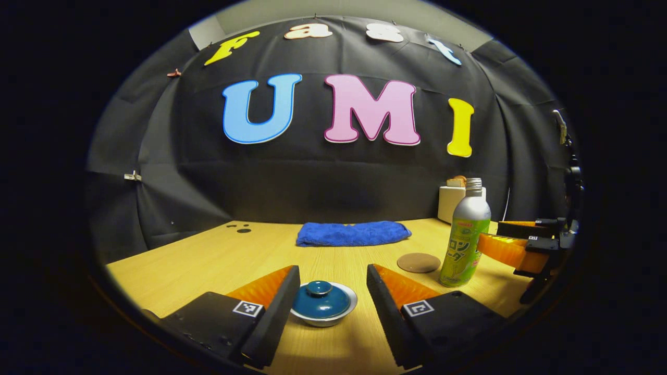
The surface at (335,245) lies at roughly 421 mm from the camera.
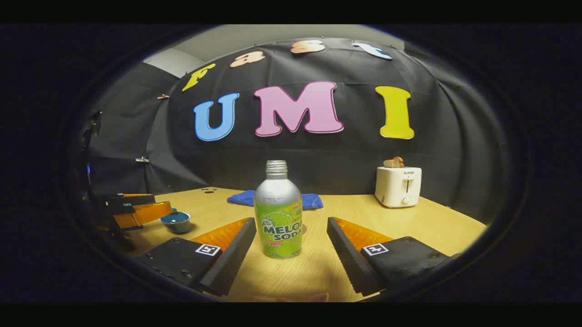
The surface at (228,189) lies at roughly 730 mm from the camera.
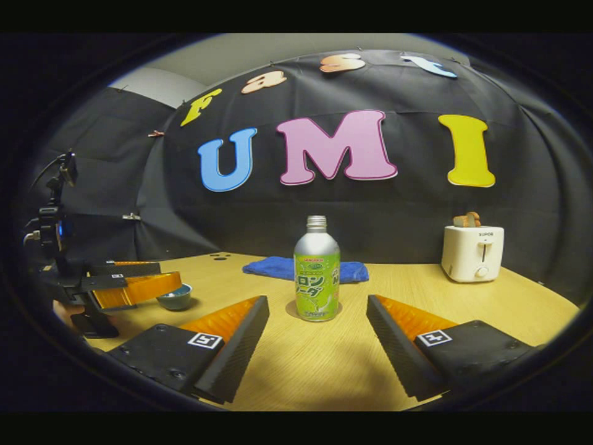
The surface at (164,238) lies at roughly 767 mm from the camera.
